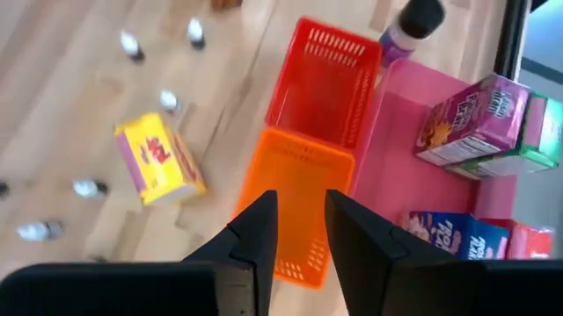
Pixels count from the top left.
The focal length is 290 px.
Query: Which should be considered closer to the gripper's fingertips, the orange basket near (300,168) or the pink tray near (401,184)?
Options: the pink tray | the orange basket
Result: the orange basket
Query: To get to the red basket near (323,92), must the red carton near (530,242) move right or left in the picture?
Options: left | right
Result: left
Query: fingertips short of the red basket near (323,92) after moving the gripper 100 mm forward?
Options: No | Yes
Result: Yes
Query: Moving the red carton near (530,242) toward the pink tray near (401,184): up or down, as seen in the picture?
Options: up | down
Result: up
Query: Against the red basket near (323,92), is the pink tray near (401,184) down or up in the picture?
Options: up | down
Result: down
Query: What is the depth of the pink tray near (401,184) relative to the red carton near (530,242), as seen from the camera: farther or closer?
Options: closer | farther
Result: farther
